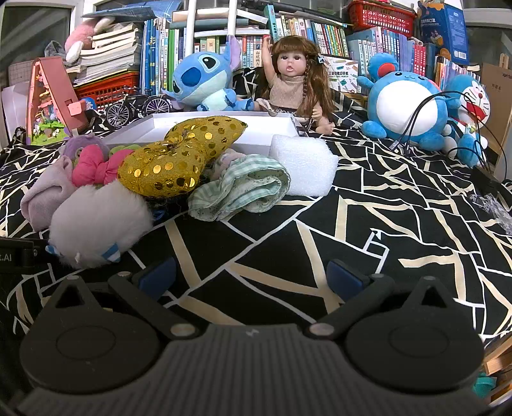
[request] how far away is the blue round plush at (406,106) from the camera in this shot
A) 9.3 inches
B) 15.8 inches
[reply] B
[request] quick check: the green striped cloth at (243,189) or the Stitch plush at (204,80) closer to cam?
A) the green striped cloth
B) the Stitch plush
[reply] A
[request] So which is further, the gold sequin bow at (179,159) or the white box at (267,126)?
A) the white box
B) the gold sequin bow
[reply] A
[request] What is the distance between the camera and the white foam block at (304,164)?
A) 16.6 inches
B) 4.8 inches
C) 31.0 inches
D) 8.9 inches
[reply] D
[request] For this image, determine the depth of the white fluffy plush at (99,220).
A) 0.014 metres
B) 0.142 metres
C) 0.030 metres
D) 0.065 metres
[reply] B
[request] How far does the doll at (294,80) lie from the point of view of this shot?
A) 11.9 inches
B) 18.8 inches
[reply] B
